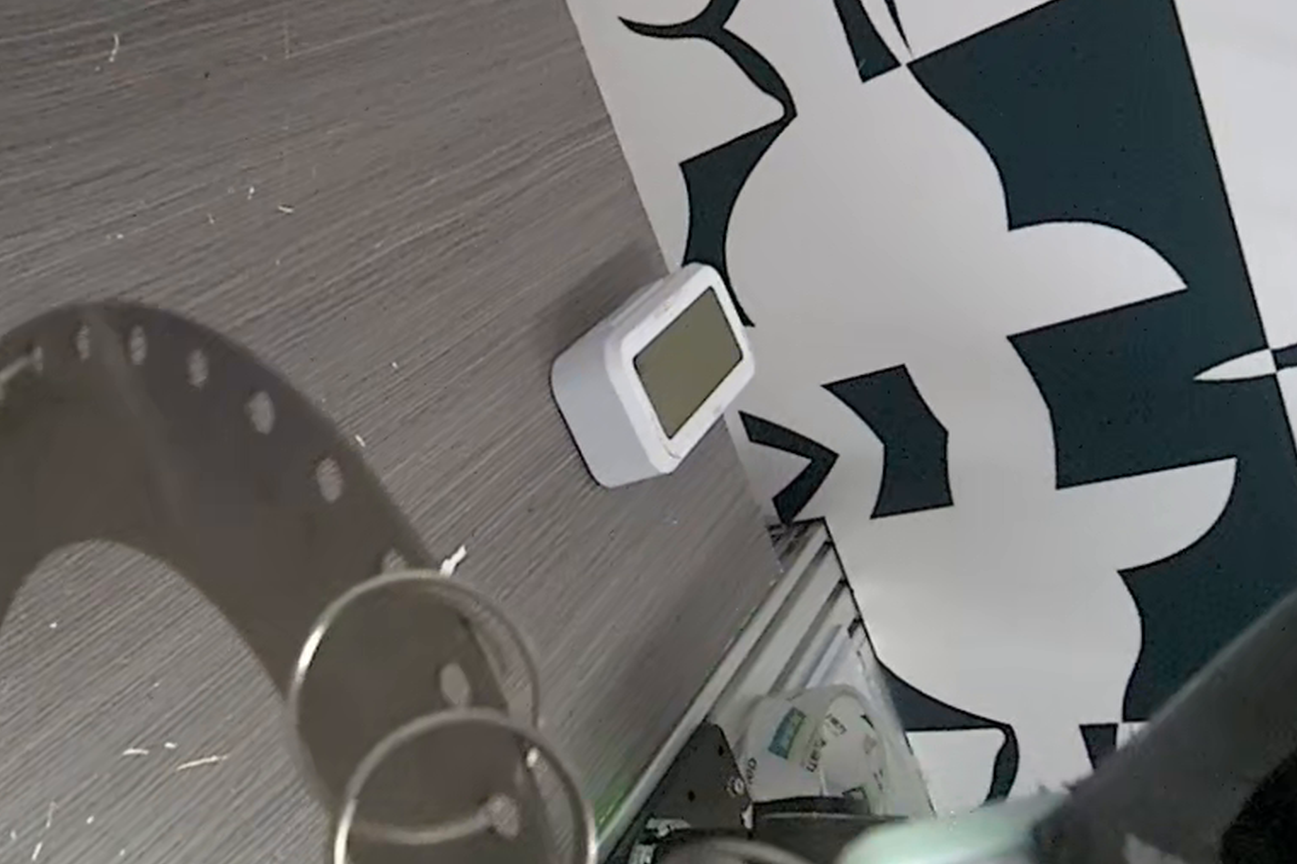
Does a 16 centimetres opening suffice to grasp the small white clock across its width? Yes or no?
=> Yes
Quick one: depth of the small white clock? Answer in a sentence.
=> From the lens, the small white clock is about 61.7 centimetres away.
